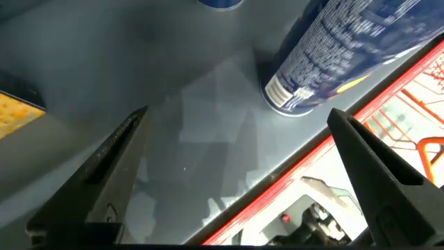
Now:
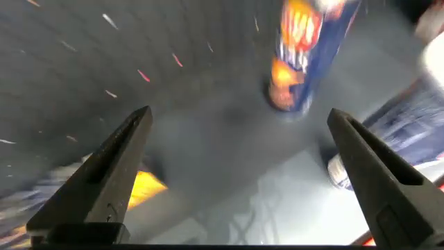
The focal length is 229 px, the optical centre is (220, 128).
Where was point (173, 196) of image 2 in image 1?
[57, 121]
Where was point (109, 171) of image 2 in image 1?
on the gripper
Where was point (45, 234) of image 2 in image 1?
on the gripper
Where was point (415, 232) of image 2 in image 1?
on the gripper
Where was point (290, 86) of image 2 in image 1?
out of view
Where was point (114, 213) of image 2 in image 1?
on the gripper
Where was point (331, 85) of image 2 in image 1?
out of view
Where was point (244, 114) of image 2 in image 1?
[160, 1]
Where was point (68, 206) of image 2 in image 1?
on the gripper
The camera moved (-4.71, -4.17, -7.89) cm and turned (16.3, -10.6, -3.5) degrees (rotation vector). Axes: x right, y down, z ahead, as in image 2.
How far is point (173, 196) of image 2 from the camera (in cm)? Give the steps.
In image 1: (57, 121)
Lens distortion: small
Without the rotation = (57, 121) rotated by (-16.3, 10.6, 3.5) degrees = (110, 177)
Shift in x = 110 - 173 = -63 px
Pixels from centre = 110 - 220 = -110 px
Depth = (focal length * move right - pixels from centre * move ahead) / shift = (229 * (-4.71) - (-110) * (-7.89)) / (-63) = (-1078.59 - 867.9) / (-63) = -1946.49 / (-63) = 30.9 cm
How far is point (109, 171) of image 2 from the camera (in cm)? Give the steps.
In image 1: it moves with the camera, so can't triangulate
Depth by eye ≈ 8.2 cm
